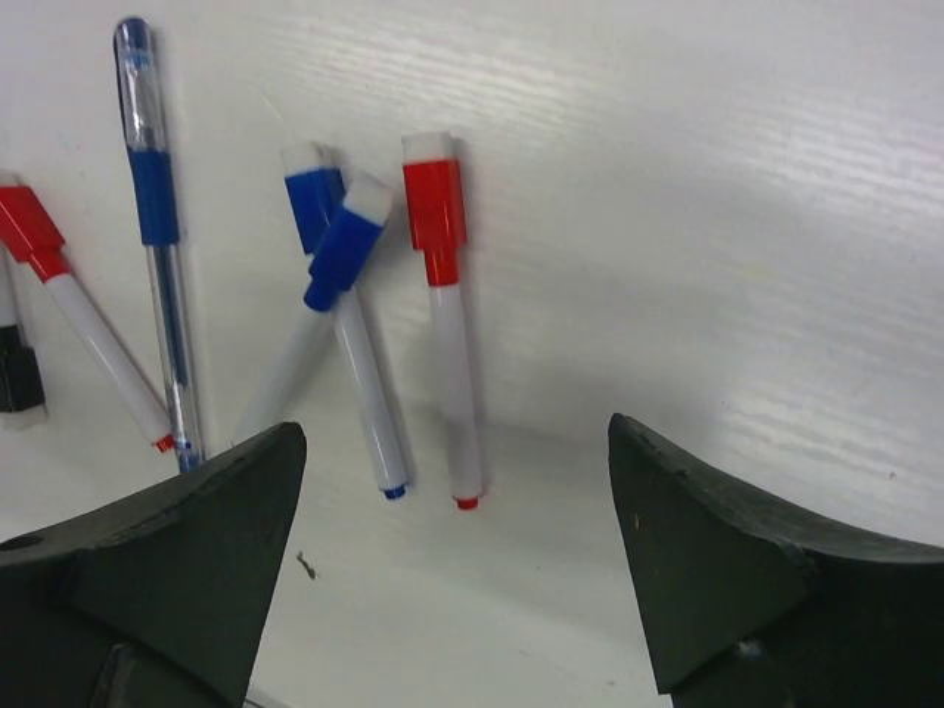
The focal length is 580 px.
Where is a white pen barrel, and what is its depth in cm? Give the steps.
Position in the image: (67, 294)
Opposite edges: (56, 276), (165, 437)
Span in pixels = √((165 - 56)² + (437 - 276)²) = 194 px
Physical span ≈ 6.7 cm
Depth = focal length · physical span / span in pixels = 580 · 6.7 / 194 = 20.0 cm
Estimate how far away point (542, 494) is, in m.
0.18
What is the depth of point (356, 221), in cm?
15.0
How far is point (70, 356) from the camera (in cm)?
21.8
